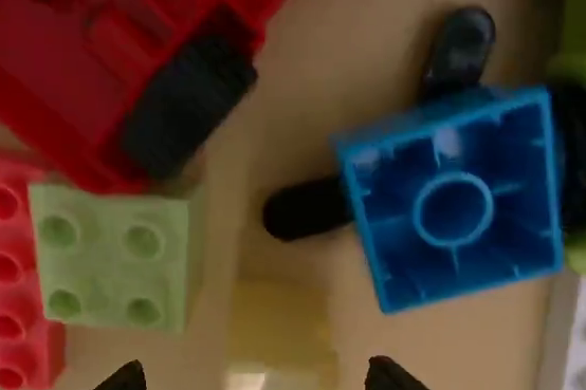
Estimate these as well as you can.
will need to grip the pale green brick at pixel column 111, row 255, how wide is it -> 3.2 cm
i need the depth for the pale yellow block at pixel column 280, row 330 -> 9.1 cm
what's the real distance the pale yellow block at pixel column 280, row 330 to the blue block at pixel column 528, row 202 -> 5.4 cm
